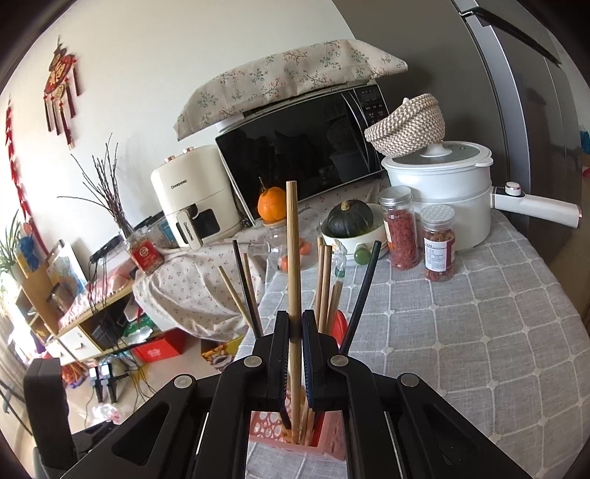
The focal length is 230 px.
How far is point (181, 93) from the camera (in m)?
0.616
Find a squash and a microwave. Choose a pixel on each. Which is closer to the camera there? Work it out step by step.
Squash: pixel (349, 218), depth ≈ 43.6 cm
Microwave: pixel (308, 138), depth ≈ 49.8 cm
Depths: 43.6 < 49.8
Answer: squash
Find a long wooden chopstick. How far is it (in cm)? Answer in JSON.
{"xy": [294, 266], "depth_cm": 12.3}
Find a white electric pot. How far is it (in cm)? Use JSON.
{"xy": [449, 173], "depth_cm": 27.5}
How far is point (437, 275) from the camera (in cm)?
32.7
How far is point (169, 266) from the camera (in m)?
0.639
